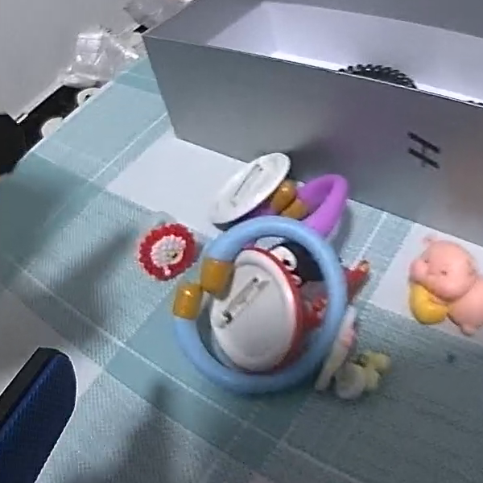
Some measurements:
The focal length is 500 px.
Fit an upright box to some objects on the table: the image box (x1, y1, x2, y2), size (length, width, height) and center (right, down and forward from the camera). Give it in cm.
- purple ring: [297, 174, 349, 237], [3.7, 1.7, 3.1], [3.1, -0.9, 18.3] cm

